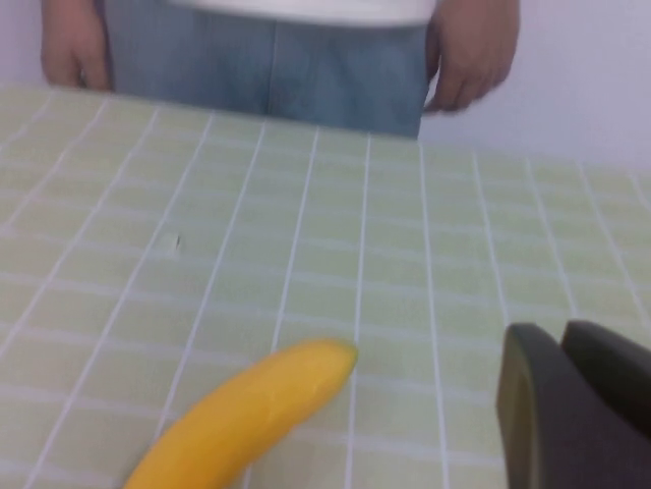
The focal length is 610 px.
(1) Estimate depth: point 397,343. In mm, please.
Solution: 366 millimeters
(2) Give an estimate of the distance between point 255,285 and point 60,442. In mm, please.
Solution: 149 millimeters
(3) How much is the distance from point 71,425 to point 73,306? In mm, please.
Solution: 87 millimeters
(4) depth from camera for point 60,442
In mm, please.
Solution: 293 millimeters
